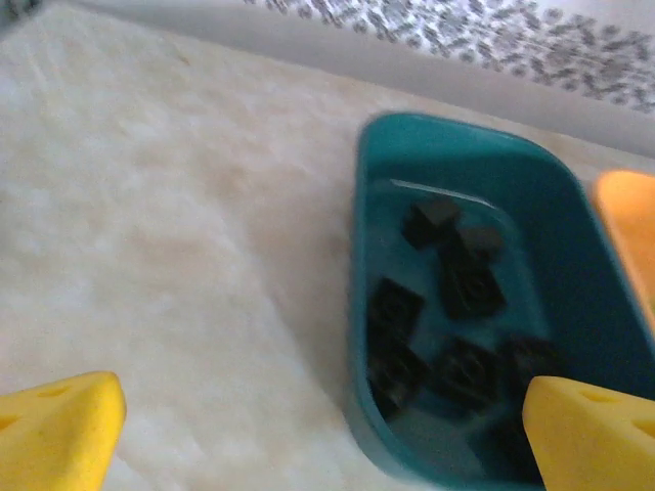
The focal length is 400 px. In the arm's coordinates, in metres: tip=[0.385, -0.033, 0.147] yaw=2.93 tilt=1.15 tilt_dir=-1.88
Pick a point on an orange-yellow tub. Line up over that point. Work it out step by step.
Orange-yellow tub: pixel (624, 196)
Spot straight below the gripper: (264, 488)
Error right in the image ≈ 0.259 m
Error up in the image ≈ 0.199 m
Image right, in the arm's axes = (cos(yaw), sin(yaw)) = (cos(2.93), sin(2.93)) = (-0.978, 0.210)
Image up, in the arm's axes = (-sin(yaw), cos(yaw)) = (-0.210, -0.978)
Move = error right × image right + error up × image up = 0.259 × (-0.978, 0.210) + 0.199 × (-0.210, -0.978) = (-0.295, -0.140) m
New position = tip + move = (0.385, -0.033) + (-0.295, -0.140) = (0.090, -0.173) m
Length of the move = √((-0.295)² + (-0.140)²) = 0.327 m
Lined up to begin with (within 0.02 m)? 0.327 ≥ 0.02, so no
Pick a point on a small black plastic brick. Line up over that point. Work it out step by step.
Small black plastic brick: pixel (465, 370)
Spot straight below the gripper: (264, 488)
Error right in the image ≈ 0.104 m
Error up in the image ≈ 0.057 m
Image right, in the arm's axes = (cos(yaw), sin(yaw)) = (cos(2.93), sin(2.93)) = (-0.978, 0.210)
Image up, in the arm's axes = (-sin(yaw), cos(yaw)) = (-0.210, -0.978)
Move = error right × image right + error up × image up = 0.104 × (-0.978, 0.210) + 0.057 × (-0.210, -0.978) = (-0.114, -0.034) m
New position = tip + move = (0.385, -0.033) + (-0.114, -0.034) = (0.271, -0.067) m
Length of the move = √((-0.114)² + (-0.034)²) = 0.119 m
Lined up to begin with (within 0.02 m)? 0.119 ≥ 0.02, so no
